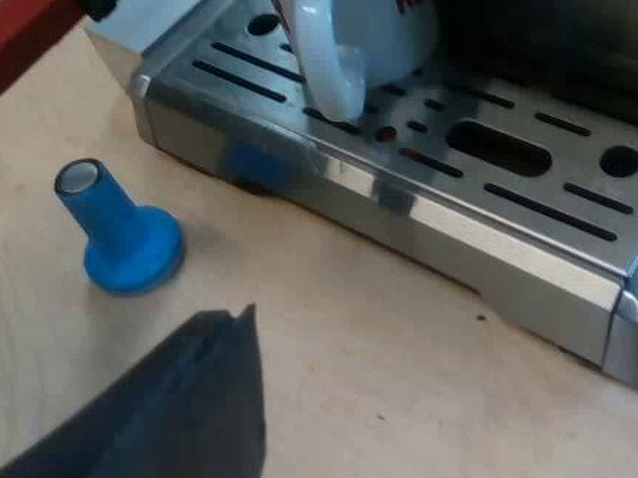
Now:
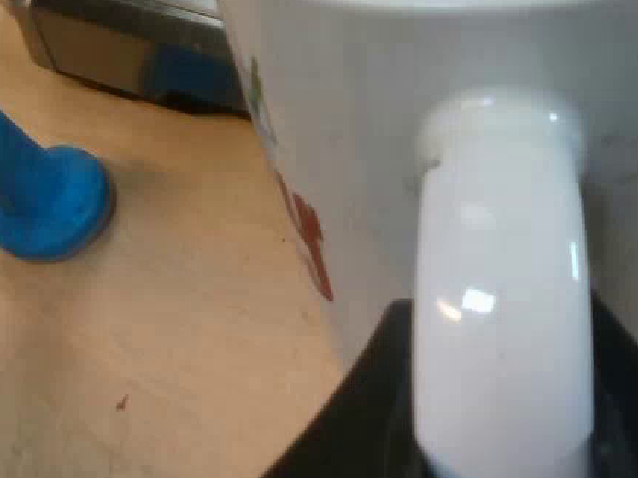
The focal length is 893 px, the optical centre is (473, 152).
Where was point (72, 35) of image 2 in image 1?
[172, 123]
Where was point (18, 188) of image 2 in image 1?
[114, 237]
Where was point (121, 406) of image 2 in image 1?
hidden
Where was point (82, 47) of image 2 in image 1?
[178, 133]
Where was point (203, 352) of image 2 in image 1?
hidden
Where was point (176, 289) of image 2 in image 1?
hidden
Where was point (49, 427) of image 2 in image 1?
hidden
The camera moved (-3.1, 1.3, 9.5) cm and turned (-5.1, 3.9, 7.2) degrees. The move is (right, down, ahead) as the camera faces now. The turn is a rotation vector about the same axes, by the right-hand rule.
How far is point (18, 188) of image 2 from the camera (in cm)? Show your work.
Match in image 1: (114, 237)
Lens distortion: small
With the camera's turn undone = (114, 237) rotated by (5.1, -3.9, -7.2) degrees = (53, 208)
Disparity in x = 53 - 18 = 35 px
Pixels from centre = 53 - 473 = -420 px
Depth = (focal length × move right - pixels from centre × move ahead) / disparity = (893 × (-3.1) - (-420) × 9.5) / 35 = (-2768.3 - (-3990)) / 35 = 1221.7 / 35 = 34.9 cm
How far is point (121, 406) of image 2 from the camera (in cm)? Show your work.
Match in image 1: hidden, so can't triangulate
Depth by eye ≈ 32.4 cm
